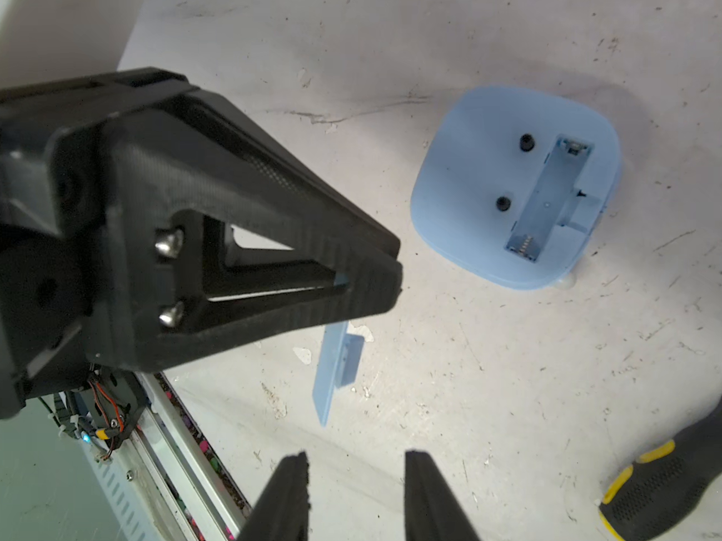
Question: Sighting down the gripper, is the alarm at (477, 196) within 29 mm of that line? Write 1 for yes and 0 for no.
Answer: 0

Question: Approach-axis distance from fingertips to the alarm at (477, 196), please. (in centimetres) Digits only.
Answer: 12.8

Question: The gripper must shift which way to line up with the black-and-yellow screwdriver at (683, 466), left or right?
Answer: right

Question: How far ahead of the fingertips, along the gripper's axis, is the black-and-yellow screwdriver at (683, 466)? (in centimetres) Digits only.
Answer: 5.0

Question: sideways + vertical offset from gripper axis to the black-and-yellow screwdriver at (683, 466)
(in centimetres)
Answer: right 14.8 / down 6.4

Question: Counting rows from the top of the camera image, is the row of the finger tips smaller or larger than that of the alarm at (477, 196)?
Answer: larger

